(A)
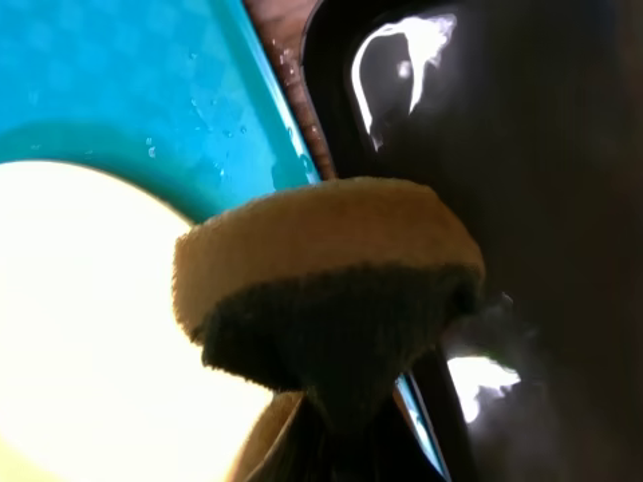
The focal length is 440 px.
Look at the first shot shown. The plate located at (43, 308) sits 22.5 cm from the camera.
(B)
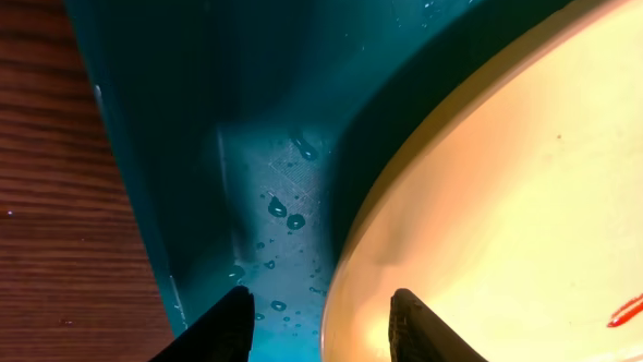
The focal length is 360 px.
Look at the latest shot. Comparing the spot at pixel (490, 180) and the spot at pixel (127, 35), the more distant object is the spot at pixel (490, 180).
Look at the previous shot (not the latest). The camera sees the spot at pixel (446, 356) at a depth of 18.6 cm.
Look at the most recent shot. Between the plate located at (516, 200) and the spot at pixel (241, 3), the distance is 8.5 cm.
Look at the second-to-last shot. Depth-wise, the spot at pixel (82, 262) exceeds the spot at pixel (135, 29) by 3.1 cm.
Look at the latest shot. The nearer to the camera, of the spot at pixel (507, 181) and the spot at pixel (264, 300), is the spot at pixel (507, 181).
